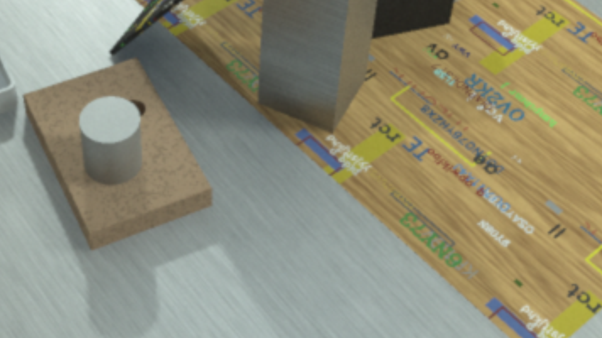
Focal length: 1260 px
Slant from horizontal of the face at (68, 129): 0 deg
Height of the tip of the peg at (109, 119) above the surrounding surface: 4.2 centimetres
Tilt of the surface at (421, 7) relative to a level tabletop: 90 deg
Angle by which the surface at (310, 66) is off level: 90 deg
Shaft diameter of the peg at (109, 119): 3.8 centimetres
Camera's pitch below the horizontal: 52 deg
